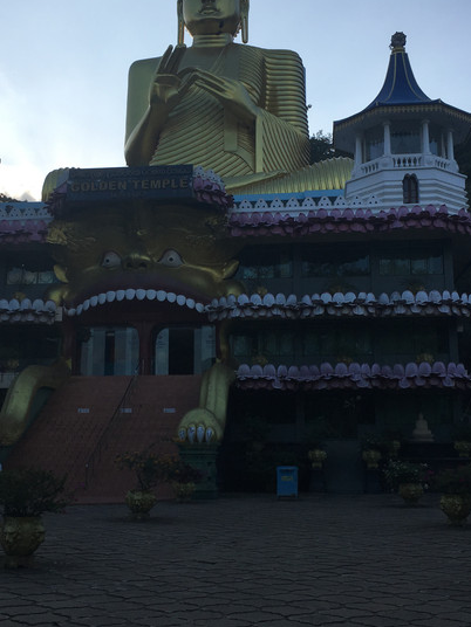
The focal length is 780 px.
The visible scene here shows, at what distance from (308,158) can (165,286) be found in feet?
42.2

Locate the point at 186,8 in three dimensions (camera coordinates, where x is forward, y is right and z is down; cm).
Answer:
(3955, -250, -1568)

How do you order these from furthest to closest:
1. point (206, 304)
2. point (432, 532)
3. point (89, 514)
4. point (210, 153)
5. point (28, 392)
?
point (210, 153)
point (206, 304)
point (28, 392)
point (89, 514)
point (432, 532)

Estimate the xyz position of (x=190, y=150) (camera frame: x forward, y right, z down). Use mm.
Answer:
(35933, -2101, -7609)

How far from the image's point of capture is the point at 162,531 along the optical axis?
14.6m

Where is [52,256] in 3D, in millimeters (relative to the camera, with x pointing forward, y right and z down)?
(32239, -7681, -2384)

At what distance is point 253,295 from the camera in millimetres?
29013

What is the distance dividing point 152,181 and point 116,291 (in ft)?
14.2

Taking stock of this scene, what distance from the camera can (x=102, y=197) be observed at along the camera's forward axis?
2867cm

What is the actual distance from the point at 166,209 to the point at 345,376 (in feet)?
30.8

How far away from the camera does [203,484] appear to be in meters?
22.2

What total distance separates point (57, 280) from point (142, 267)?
4174mm

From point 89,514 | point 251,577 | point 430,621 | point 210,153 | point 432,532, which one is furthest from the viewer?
point 210,153

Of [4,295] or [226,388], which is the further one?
[4,295]

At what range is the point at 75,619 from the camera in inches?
297

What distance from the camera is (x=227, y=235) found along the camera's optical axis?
2990cm

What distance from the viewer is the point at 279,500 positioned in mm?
22700

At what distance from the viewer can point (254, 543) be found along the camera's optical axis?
13179 millimetres

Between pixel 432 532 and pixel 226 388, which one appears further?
pixel 226 388

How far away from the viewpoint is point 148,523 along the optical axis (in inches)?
626

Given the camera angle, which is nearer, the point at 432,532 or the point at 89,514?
the point at 432,532

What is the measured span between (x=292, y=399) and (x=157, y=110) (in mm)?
14645

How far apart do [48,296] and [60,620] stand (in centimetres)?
2405
